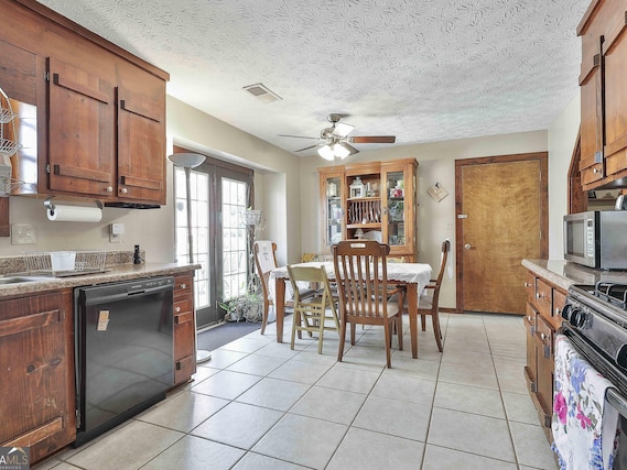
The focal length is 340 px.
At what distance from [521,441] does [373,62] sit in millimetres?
2593

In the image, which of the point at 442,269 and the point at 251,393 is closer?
the point at 251,393

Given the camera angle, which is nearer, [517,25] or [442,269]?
[517,25]

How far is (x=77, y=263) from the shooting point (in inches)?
83.2

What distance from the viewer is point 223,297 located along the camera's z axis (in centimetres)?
440

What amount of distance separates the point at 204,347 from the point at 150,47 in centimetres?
261

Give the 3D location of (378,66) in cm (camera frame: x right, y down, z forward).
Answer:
(50, -130, 266)

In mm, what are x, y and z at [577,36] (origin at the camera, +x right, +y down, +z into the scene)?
(1682, -1262, 2199)

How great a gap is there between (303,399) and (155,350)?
39.8 inches

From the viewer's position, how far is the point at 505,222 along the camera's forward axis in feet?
15.0

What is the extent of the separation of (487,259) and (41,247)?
478cm

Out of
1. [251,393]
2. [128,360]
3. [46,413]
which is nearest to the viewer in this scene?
[46,413]

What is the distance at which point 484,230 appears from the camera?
15.3ft

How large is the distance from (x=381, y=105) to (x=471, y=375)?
8.48ft

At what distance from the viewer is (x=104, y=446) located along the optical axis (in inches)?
70.9

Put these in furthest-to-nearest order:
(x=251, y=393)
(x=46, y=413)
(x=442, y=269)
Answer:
(x=442, y=269)
(x=251, y=393)
(x=46, y=413)

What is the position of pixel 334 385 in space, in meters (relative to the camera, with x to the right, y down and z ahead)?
(0.15, 1.09, 2.49)

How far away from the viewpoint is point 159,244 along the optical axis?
3.18 m

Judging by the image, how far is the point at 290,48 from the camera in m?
2.40

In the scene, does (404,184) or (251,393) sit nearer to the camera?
(251,393)

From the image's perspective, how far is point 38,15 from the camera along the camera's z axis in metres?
1.92

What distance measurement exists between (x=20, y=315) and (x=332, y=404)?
1749 millimetres

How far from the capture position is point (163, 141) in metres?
2.75
